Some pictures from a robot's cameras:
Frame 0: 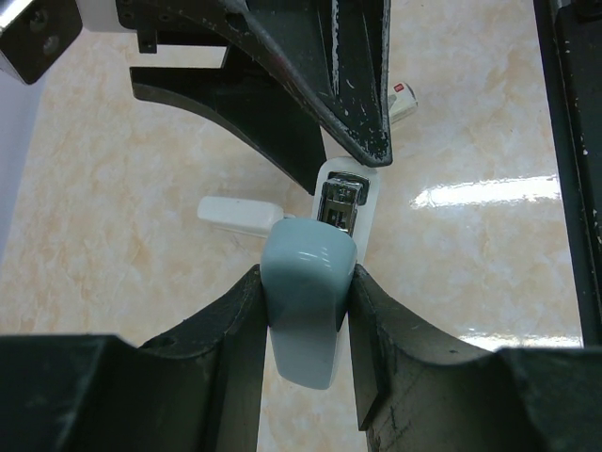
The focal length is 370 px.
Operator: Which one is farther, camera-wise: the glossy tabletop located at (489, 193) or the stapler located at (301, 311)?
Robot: The glossy tabletop.
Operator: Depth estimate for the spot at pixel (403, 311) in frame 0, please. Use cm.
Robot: ~9.5 cm.
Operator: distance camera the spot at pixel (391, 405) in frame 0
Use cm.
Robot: ~6.3 cm.
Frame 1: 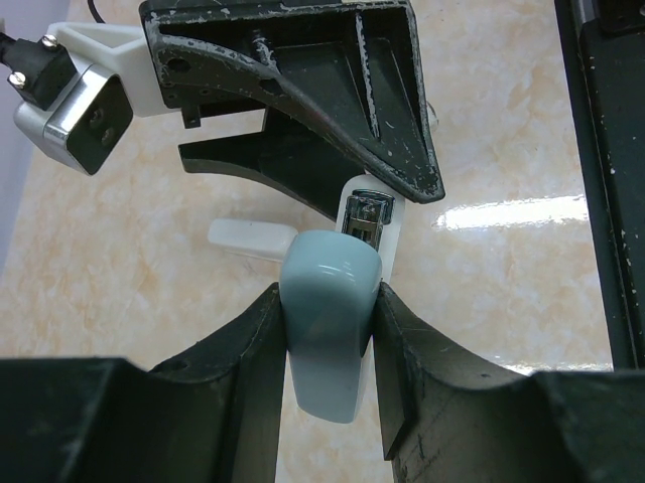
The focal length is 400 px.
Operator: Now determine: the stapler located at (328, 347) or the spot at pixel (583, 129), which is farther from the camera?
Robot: The spot at pixel (583, 129).
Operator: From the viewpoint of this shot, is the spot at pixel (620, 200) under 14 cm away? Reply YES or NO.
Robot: NO.
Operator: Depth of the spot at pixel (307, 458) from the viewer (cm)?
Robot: ~34.3 cm.
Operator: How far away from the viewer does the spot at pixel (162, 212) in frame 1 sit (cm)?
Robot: ~47.0 cm.
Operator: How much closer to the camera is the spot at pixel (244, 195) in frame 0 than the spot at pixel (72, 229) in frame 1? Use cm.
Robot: 9.6 cm.
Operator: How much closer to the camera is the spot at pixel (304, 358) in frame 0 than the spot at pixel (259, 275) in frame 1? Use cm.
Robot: 26.6 cm.
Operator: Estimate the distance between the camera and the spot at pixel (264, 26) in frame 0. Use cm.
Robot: ~13.2 cm.
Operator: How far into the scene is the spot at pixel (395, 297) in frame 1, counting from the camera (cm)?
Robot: ~12.5 cm.
